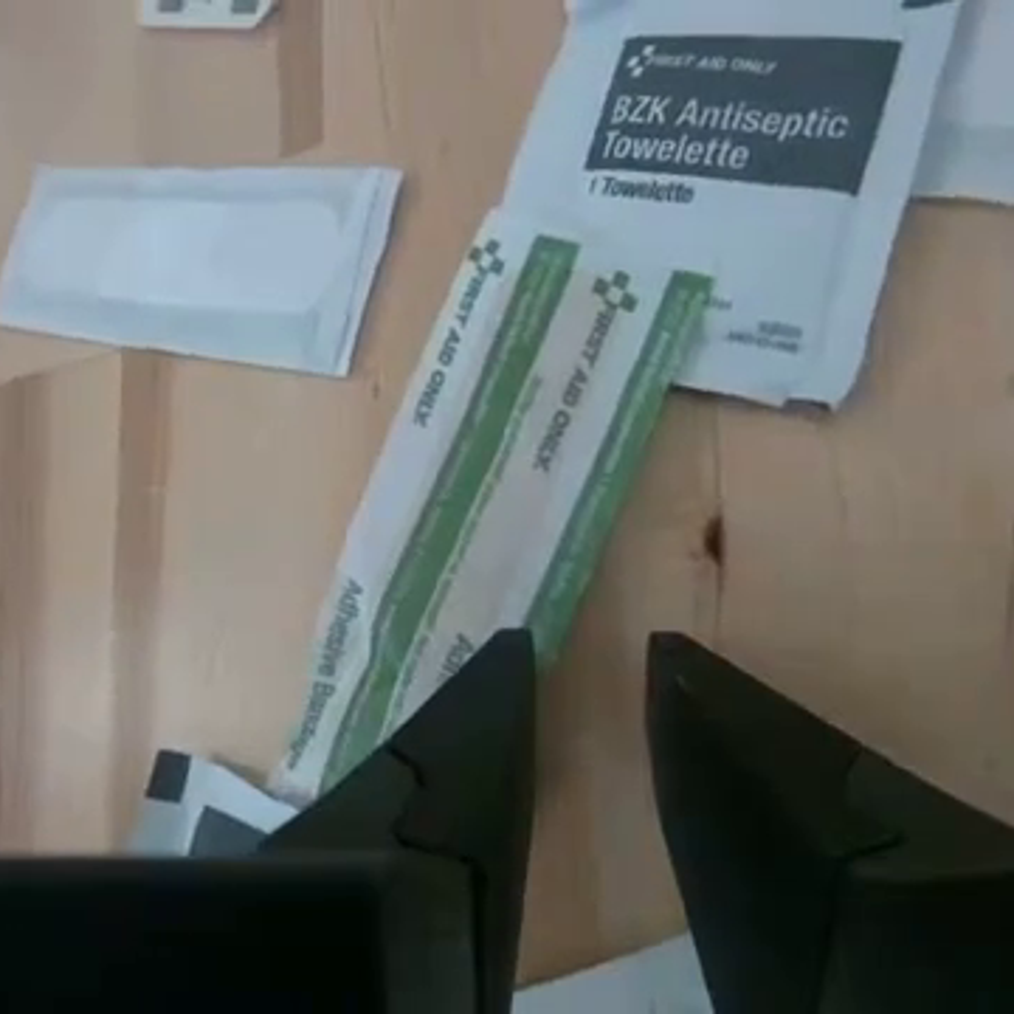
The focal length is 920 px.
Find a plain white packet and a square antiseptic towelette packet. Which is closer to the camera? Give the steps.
Plain white packet: pixel (195, 263), depth: about 14.9 cm
Square antiseptic towelette packet: pixel (733, 111), depth: about 11.3 cm
Compare the depths: 11.3 < 14.9
Closer: square antiseptic towelette packet
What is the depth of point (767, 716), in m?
0.081
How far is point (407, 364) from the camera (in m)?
0.129
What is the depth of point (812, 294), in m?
0.105
